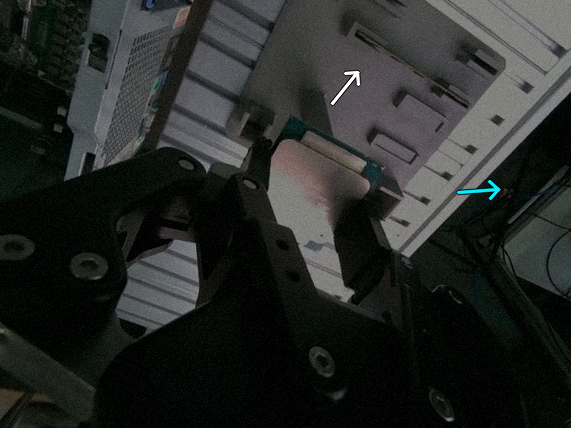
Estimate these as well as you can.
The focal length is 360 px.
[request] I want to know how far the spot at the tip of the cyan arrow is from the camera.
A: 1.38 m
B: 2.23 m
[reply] A
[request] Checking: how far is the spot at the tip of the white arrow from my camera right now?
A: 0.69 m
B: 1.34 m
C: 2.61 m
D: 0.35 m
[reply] D
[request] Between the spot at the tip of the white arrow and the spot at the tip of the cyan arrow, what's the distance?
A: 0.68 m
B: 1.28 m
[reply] B
